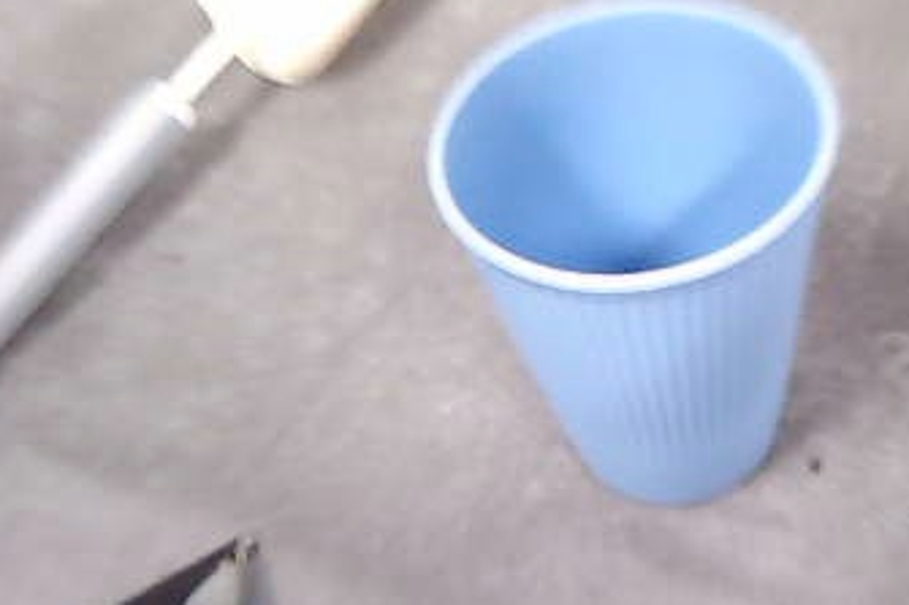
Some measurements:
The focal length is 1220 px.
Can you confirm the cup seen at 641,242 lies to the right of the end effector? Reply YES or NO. YES.
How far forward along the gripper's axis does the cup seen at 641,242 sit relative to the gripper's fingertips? 18.0 cm.
